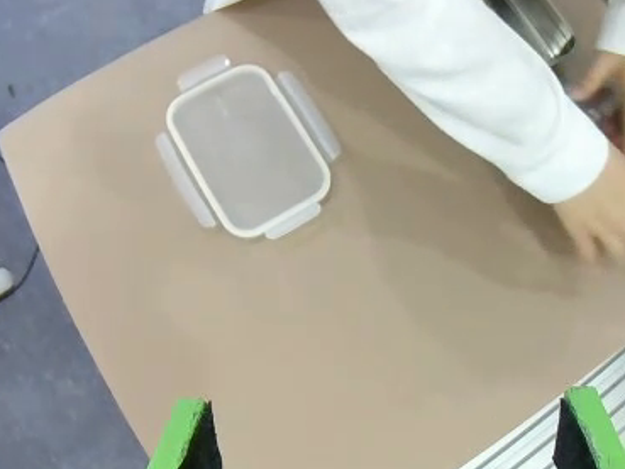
1. What is the depth value of pixel (324, 329)?
about 63.3 cm
2. Compare pixel (237, 29) with pixel (612, 48): which one is closer to the camera?
pixel (612, 48)
3. I wonder if pixel (4, 88) is further away from the camera than pixel (368, 244).
yes
4. How far is pixel (161, 70) from where the picture was taken?
about 69.7 cm
5. distance camera pixel (66, 68)
about 164.7 cm
